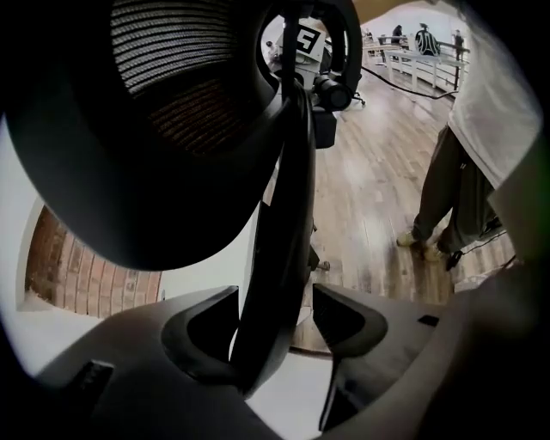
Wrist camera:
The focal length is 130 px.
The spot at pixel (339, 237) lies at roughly 1.01 m from the camera.
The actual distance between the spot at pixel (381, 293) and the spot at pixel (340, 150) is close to 1.53 m.
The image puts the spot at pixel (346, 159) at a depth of 1.29 m.
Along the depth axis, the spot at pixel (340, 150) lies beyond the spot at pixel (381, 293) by 0.69 m.
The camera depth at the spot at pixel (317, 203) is 1.24 m.
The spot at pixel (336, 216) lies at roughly 1.09 m from the camera.
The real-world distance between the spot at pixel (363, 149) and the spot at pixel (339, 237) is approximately 1.12 m.
